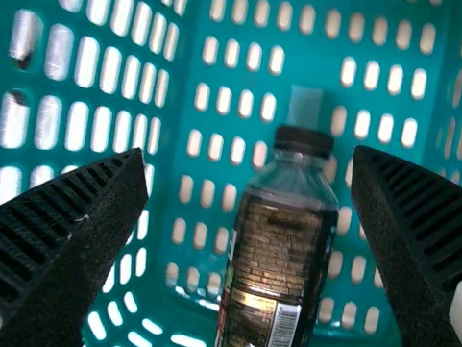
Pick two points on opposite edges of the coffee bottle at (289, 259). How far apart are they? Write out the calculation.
True span ≈ 6.4 cm
Edge pixels: (229, 247), (327, 268)
Apparent span = sqrt((327 - 229)^2 + (268 - 247)^2) = 100 px
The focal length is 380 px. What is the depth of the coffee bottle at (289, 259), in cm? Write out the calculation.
Distance = focal length * true span / apparent span = 380 * 6.4 / 100 = 24.3 cm
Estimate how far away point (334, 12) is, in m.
0.284
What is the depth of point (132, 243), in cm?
28.0
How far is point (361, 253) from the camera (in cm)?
28.7
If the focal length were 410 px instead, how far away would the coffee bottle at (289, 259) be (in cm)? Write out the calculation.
Distance = focal length * true span / apparent span = 410 * 6.4 / 100 = 26.2 cm
